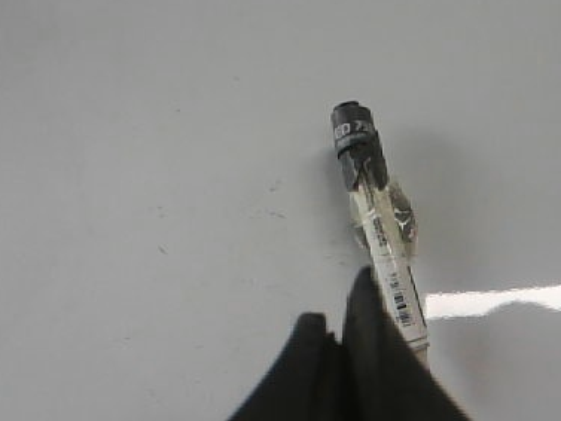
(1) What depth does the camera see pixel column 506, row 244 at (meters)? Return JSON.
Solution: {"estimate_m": 0.337}
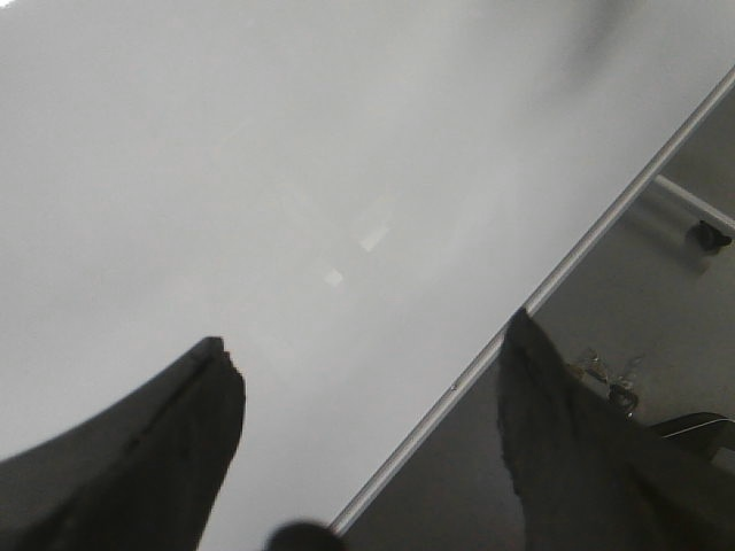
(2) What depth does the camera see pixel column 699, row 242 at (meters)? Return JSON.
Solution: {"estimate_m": 1.200}
